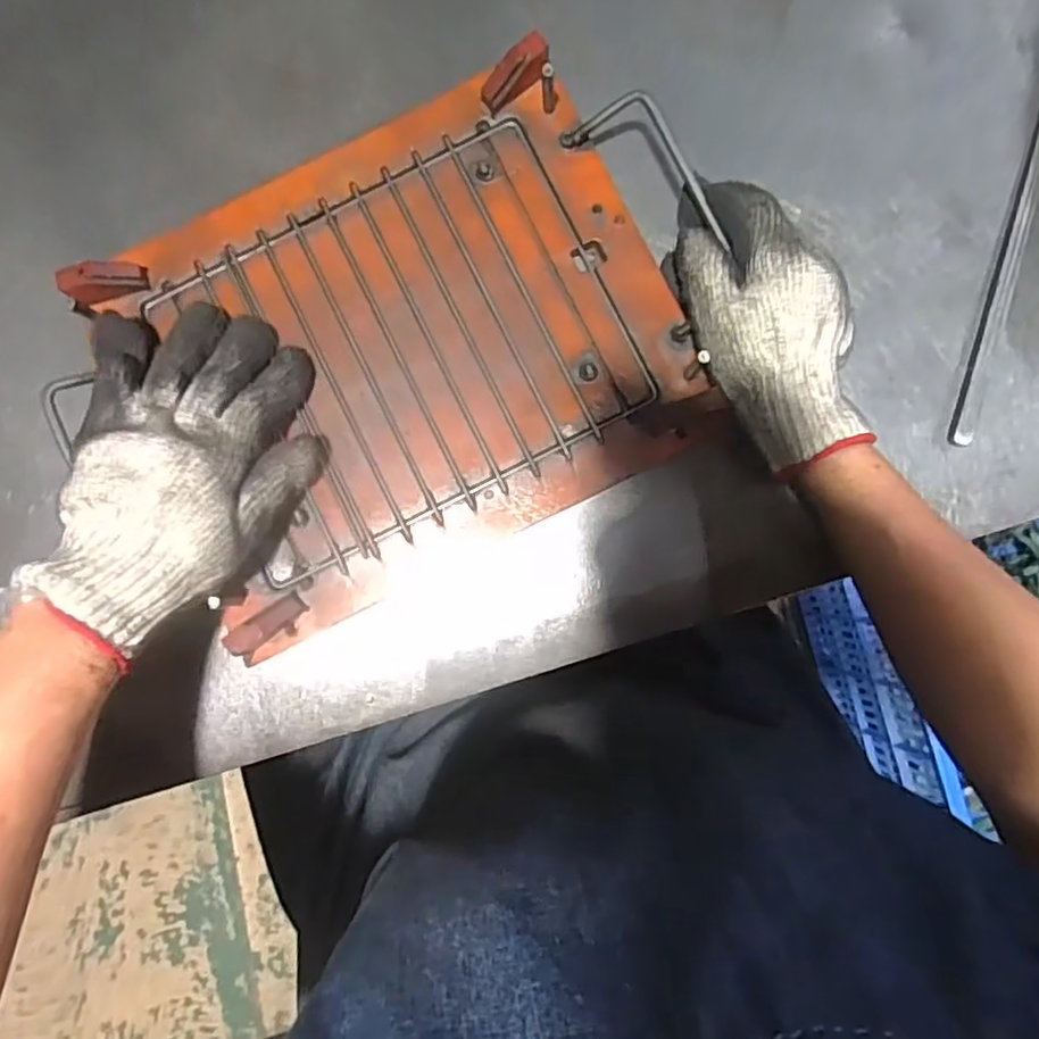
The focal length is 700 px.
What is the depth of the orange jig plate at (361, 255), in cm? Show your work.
Endpoints: (59, 290), (548, 43)
Physical size ≈ 30.8 cm
Apparent size = sqrt((548 - 59)^2 + (290 - 43)^2) = 548 px
Depth = focal length * physical size / apparent size = 700 * 30.8 / 548 = 39.3 cm
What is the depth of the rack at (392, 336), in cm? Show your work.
Endpoints: (75, 307), (529, 125)
Physical size ≈ 27.9 cm
Apparent size = sqrt((529 - 75)^2 + (307 - 125)^2) = 489 px
Depth = focal length * physical size / apparent size = 700 * 27.9 / 489 = 39.9 cm
